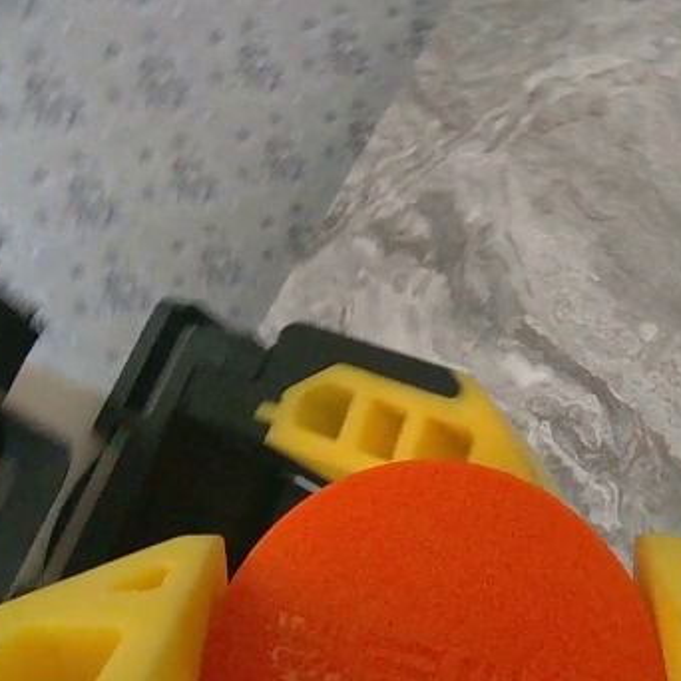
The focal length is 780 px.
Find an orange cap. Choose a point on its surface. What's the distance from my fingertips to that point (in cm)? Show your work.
Where the fingertips would meet: pixel (427, 578), depth ≈ 9.3 cm
Orange cap: pixel (431, 610), depth ≈ 8.1 cm
Ahead = object depth − fingertip depth = 8.1 − 9.3 = -1.2 cm
Right of the fingertips ≈ 0.0 cm
Down from the fingertips ≈ -0.1 cm
Straight-line distance = √(ahead² + right² + down²) = √((-1.2)² + 0.0² + (-0.1)²) = 1.2 cm
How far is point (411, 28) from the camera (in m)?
0.754
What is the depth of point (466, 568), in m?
0.083
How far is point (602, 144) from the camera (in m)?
0.489
